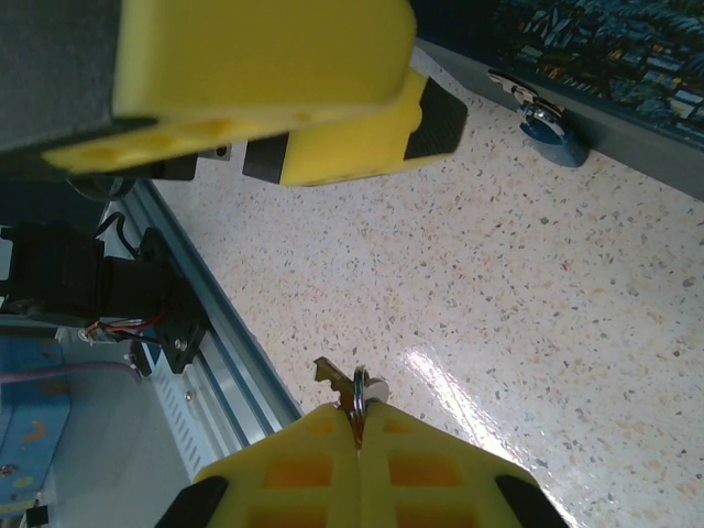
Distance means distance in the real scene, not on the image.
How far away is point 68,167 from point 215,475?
0.191 feet

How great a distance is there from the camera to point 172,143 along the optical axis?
0.231 feet

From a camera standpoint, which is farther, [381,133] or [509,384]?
[509,384]

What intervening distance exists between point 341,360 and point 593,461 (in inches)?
5.98

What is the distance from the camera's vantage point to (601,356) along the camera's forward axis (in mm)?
180

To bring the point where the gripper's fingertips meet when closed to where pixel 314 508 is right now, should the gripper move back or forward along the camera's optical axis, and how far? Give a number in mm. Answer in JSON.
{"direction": "back", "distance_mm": 35}

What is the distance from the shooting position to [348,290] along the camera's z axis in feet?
0.945

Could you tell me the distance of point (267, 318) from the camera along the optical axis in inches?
13.55

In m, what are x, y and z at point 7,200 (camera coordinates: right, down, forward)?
(-0.501, -0.098, 0.616)

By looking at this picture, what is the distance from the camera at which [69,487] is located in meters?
0.609

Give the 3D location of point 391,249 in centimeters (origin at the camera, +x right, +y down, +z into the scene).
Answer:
(2.3, -1.2, 26.8)

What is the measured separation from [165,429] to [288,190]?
27.9 cm

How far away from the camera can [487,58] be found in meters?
0.154

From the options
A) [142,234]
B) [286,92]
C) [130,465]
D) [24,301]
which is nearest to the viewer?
[286,92]

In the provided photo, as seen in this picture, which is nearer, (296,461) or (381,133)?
(296,461)

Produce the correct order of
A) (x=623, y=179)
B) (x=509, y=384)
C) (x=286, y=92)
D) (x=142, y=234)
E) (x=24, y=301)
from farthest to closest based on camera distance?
(x=142, y=234) > (x=24, y=301) > (x=509, y=384) > (x=623, y=179) > (x=286, y=92)

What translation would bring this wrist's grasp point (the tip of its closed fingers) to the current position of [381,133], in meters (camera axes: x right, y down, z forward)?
(0.007, -0.075, 0.037)

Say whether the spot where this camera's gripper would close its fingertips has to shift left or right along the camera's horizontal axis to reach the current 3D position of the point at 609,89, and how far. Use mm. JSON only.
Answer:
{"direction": "right", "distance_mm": 73}

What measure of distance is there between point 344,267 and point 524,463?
157 mm

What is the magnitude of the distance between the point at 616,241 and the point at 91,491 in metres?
0.654

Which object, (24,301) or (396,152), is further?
(24,301)

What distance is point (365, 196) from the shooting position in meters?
0.290

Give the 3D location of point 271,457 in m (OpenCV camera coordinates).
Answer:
(-0.013, 0.031, 0.070)

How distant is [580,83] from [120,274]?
415 mm

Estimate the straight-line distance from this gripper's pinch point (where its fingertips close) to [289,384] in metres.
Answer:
0.231

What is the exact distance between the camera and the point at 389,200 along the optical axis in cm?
27.5

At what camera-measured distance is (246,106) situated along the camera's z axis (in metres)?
0.056
